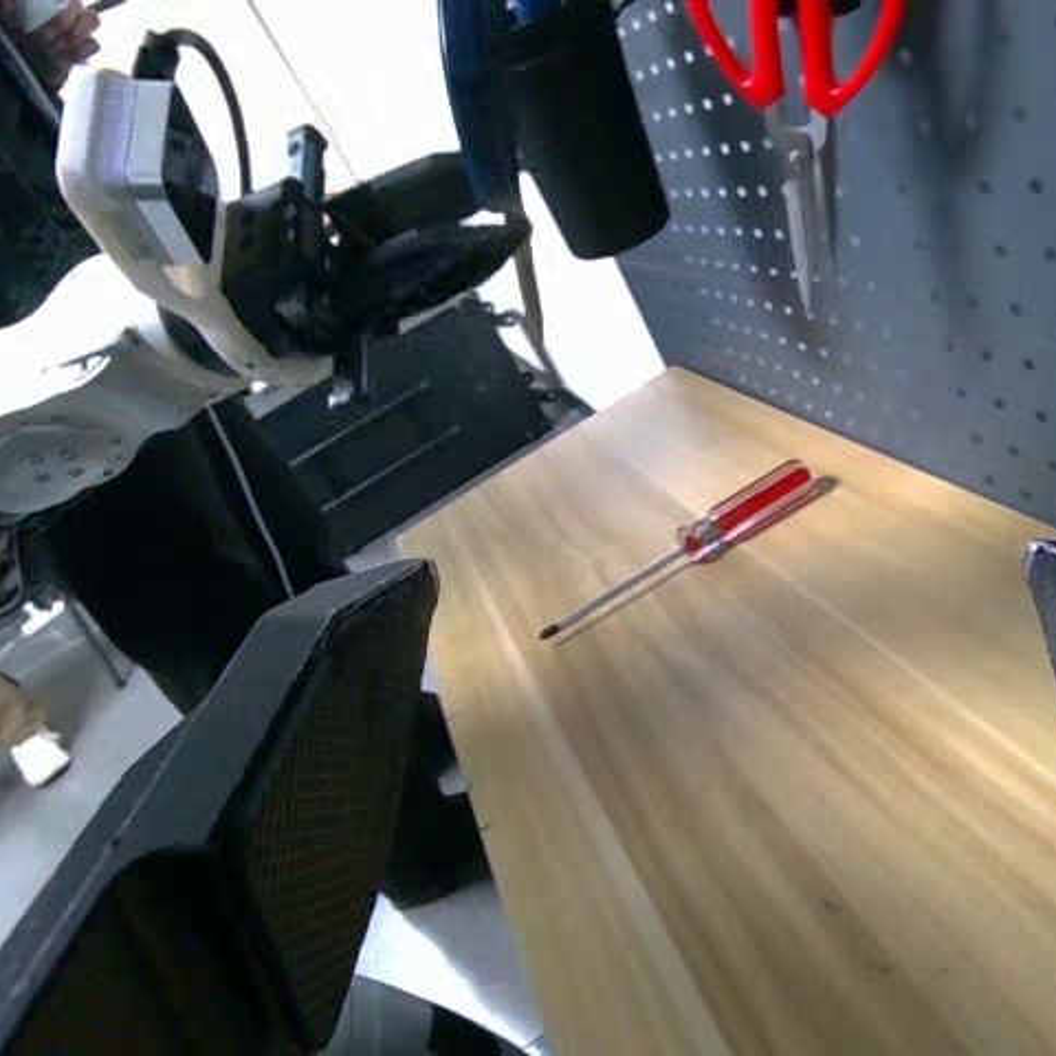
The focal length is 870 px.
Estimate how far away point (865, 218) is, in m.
0.39
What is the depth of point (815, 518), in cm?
47.0
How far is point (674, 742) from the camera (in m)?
0.37
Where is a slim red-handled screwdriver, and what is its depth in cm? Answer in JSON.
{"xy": [738, 518], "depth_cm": 49.8}
